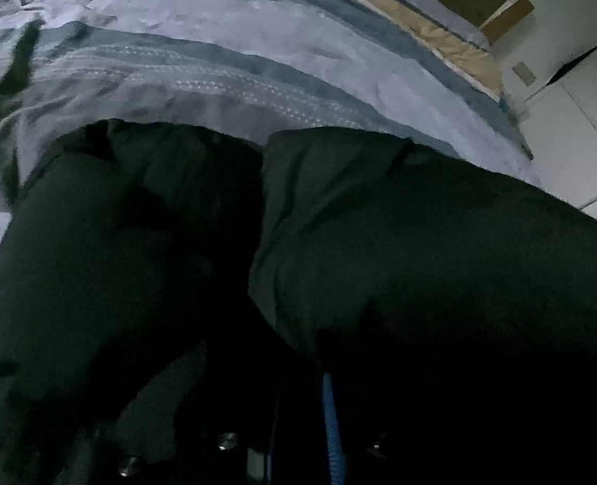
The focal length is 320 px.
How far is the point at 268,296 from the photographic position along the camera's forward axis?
0.137m

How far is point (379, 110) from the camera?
15.81 inches

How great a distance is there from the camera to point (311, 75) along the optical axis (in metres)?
0.364

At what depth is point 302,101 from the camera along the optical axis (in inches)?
12.75

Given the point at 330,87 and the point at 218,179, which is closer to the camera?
the point at 218,179

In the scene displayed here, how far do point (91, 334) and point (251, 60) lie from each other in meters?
0.340

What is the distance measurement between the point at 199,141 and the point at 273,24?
0.367 metres

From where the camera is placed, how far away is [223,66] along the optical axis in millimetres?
297

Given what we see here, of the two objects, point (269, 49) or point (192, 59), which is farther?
point (269, 49)

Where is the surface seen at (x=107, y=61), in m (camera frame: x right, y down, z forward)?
(-0.181, -0.185, 0.236)

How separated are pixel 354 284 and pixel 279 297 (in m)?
0.032

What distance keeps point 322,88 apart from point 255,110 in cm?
12.2

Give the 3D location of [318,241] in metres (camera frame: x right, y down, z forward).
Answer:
(0.008, -0.001, 0.135)

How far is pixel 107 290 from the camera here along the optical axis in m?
0.088

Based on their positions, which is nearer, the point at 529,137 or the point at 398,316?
the point at 398,316

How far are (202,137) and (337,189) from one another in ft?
0.251

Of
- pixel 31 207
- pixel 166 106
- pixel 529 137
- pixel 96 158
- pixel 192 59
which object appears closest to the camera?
pixel 31 207

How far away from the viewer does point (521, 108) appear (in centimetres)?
146.4

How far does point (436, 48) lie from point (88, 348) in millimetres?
1221

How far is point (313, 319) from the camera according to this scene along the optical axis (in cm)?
12.2

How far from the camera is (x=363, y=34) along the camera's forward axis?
0.556 m

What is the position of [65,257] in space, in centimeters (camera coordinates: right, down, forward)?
(-7.5, 0.2, 8.4)

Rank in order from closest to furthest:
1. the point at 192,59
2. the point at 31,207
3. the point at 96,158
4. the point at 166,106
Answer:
the point at 31,207, the point at 96,158, the point at 166,106, the point at 192,59
